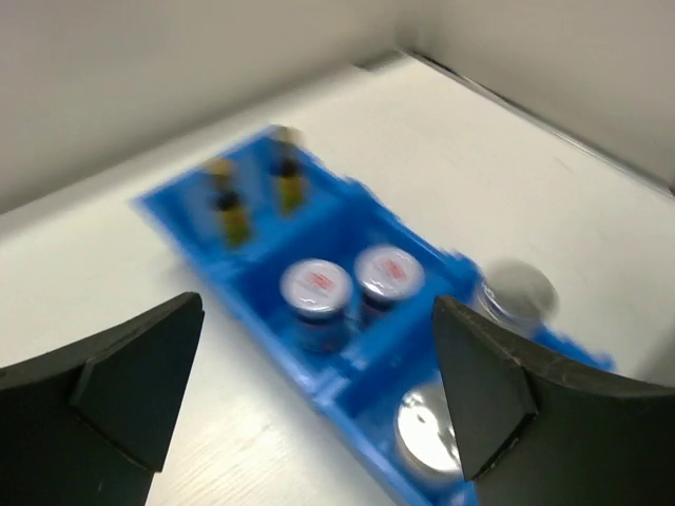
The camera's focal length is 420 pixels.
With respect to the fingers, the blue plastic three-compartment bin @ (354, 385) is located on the right.
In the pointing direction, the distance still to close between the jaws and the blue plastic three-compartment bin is 56 millimetres.
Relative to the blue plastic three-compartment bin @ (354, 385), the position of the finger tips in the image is higher.
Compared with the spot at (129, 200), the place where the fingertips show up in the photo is lower.
